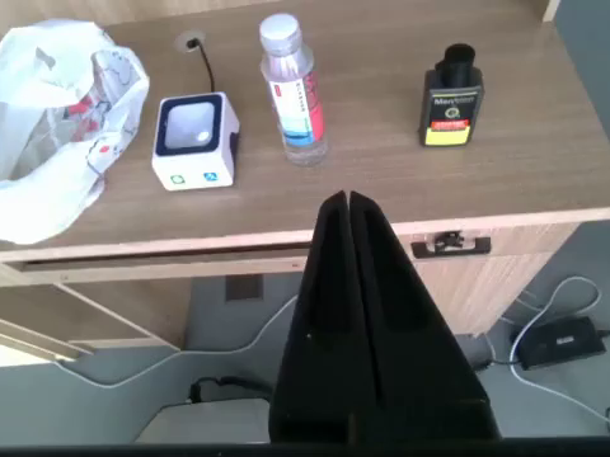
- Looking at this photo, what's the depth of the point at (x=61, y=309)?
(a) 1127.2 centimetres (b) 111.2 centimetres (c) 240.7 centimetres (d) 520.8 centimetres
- b
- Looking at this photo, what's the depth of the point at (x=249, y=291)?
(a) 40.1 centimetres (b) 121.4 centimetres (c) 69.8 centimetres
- b
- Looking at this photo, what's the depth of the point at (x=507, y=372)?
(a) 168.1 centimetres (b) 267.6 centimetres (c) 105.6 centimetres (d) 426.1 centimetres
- c
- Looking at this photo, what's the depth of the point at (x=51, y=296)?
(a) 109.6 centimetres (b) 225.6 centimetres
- a
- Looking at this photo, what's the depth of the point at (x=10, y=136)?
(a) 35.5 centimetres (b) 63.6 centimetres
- b
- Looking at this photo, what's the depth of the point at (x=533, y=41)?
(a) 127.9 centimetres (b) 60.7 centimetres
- b
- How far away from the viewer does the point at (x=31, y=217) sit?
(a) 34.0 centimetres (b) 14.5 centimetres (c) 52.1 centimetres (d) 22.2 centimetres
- c
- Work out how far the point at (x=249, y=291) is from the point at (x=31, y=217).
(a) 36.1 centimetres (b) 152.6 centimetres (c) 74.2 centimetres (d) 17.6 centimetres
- c
